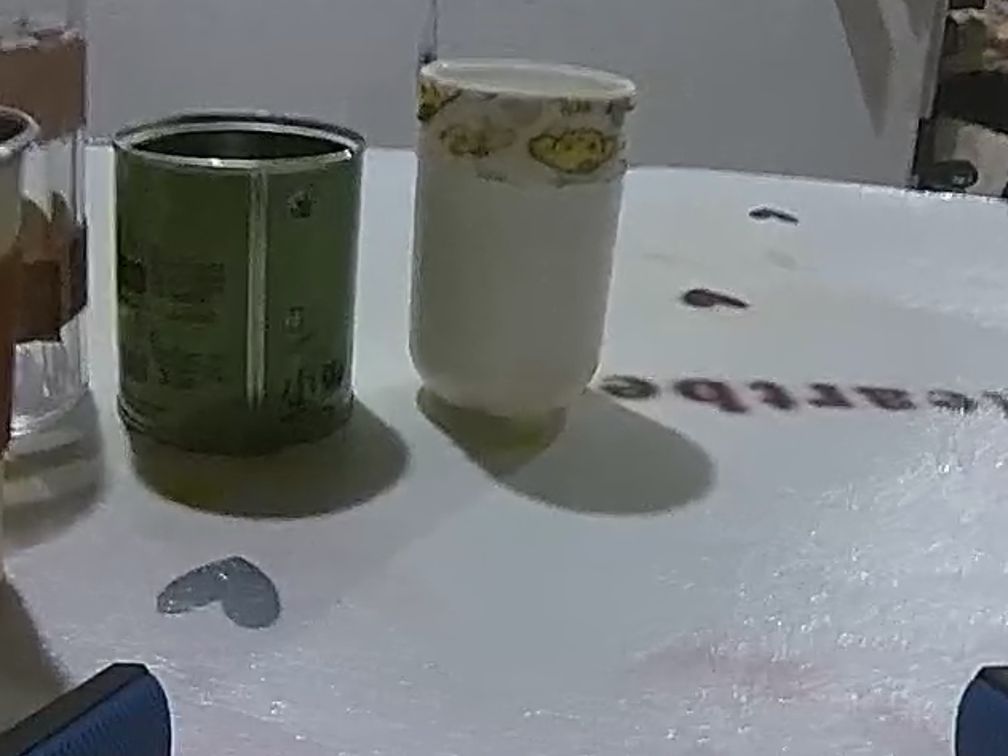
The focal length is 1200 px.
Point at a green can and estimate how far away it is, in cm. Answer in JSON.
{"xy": [232, 208], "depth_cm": 29.7}
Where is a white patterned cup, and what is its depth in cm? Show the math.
Location: (526, 144)
Edge pixels: (414, 232), (614, 249)
Span in pixels = √((614 - 414)² + (249 - 232)²) = 201 px
True span ≈ 5.8 cm
Depth = focal length · true span / span in pixels = 1200 · 5.8 / 201 = 34.6 cm
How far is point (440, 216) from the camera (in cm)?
33.3
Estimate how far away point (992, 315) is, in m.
0.52
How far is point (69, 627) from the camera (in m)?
0.24
